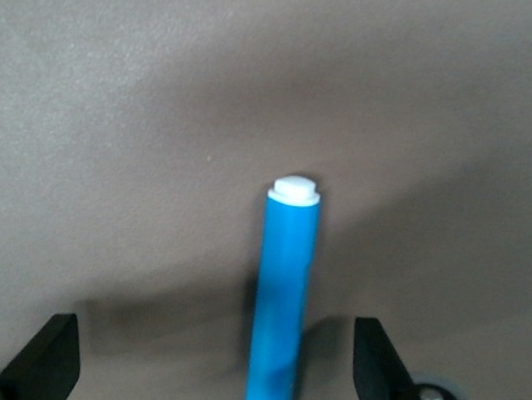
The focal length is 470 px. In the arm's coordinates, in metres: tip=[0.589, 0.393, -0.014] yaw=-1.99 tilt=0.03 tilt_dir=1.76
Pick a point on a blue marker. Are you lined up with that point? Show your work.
Blue marker: pixel (285, 315)
Where the gripper would land: (221, 328)
Error right in the image ~ 0.022 m
Error up in the image ~ 0.013 m
Image right, in the arm's axes = (cos(yaw), sin(yaw)) = (cos(-1.99), sin(-1.99)) = (-0.407, -0.913)
Image up, in the arm's axes = (-sin(yaw), cos(yaw)) = (0.913, -0.407)
Move = error right * image right + error up * image up = 0.022 * (-0.407, -0.913) + 0.013 * (0.913, -0.407) = (0.003, -0.025) m
Goal = tip + move = (0.589, 0.393) + (0.003, -0.025) = (0.592, 0.368) m
Distance to move = sqrt(0.003**2 + (-0.025)**2) = 0.025 m
Lined up (within 0.02 m)? 0.025 >= 0.02, so no
